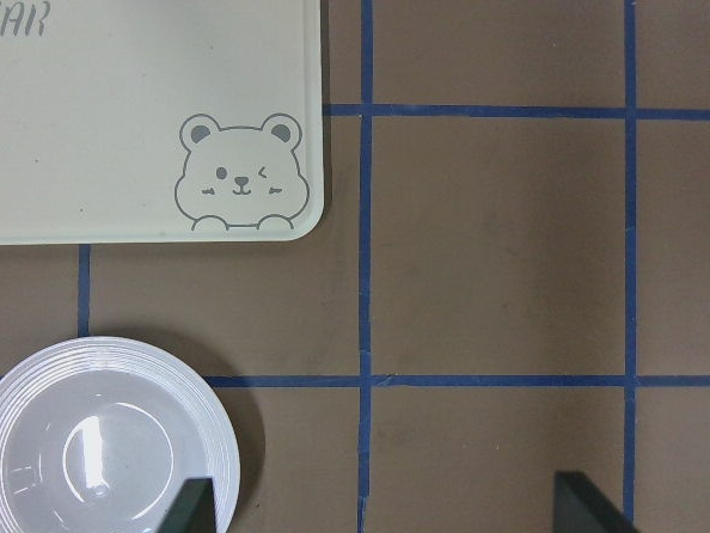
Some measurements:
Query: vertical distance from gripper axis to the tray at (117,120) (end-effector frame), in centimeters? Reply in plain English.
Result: A correction of 16.6 centimetres up.
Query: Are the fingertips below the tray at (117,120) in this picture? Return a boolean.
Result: True.
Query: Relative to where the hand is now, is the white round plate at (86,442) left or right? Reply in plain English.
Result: Left, judging by the image.
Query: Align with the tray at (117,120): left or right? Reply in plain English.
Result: The answer is left.
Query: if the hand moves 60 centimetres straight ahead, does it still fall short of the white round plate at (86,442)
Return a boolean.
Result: False
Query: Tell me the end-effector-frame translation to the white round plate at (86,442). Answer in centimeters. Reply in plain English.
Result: It's 23.1 centimetres left, 11.2 centimetres down and 30.8 centimetres forward in the gripper's frame.
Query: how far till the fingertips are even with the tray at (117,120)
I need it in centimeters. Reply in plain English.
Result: 34.1 centimetres or so.
